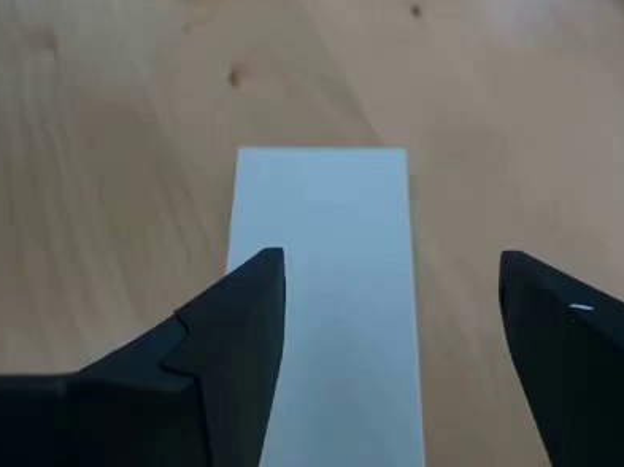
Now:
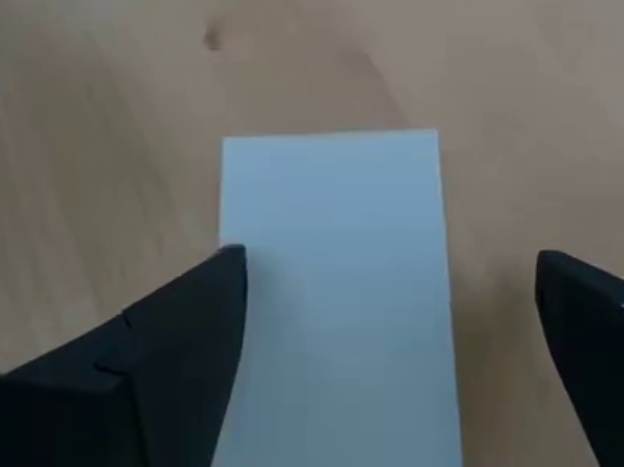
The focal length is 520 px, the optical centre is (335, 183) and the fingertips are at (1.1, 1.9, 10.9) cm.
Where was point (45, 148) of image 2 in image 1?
[89, 158]
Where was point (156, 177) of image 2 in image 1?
[180, 182]
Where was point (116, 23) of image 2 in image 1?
[156, 62]
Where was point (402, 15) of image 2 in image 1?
[383, 70]
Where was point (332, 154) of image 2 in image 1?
[324, 167]
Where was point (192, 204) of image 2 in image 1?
[209, 204]
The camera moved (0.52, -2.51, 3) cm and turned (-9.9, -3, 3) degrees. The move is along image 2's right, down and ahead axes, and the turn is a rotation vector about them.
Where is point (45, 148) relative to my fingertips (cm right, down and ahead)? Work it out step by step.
Same point in image 1: (89, 158)
Lens distortion: small
Corrected for the turn = (89, 158) rotated by (9.9, 3, -3) degrees = (113, 80)
Shift in x = 113 - 45 = 68 px
Pixels from centre = 113 - 335 = -222 px
Depth = (focal length * move right - pixels from centre * move ahead) / shift = (520 * 0.52 - (-222) * 3) / 68 = (270.4 - (-666)) / 68 = 936.4 / 68 = 13.8 cm
Right of the camera = (x - centre x) * depth / focal length = (45 - 335) * 13.8 / 520 = -7.7 cm
Down from the camera = (y - centre y) * depth / focal length = (148 - 183) * 13.8 / 520 = -0.9 cm
From the fingertips = (right, down, depth) - fingertips = (-7.7, -0.9, 13.8) - (1.1, 1.9, 10.9) = (-8.8, -2.8, 2.9) cm
If I closed now, would that point be between the fingertips? no
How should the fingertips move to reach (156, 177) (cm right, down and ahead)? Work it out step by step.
Same point in image 1: (180, 182)
Lens distortion: small
Corrected for the turn = (180, 182) rotated by (9.9, 3, -3) degrees = (205, 99)
Shift in y = 99 - 177 = -78 px
Pixels from centre = 99 - 183 = -84 px
Depth = (focal length * move down - pixels from centre * move ahead) / shift = (520 * (-2.51) - (-84) * 3) / (-78) = (-1305.2 - (-252)) / (-78) = -1053.2 / (-78) = 13.5 cm
Right of the camera = (x - centre x) * depth / focal length = (156 - 335) * 13.5 / 520 = -4.6 cm
Down from the camera = (y - centre y) * depth / focal length = (177 - 183) * 13.5 / 520 = -0.2 cm
From the fingertips = (right, down, depth) - fingertips = (-4.6, -0.2, 13.5) - (1.1, 1.9, 10.9) = (-5.7, -2.1, 2.6) cm
If I closed now, would that point be between the fingertips? no
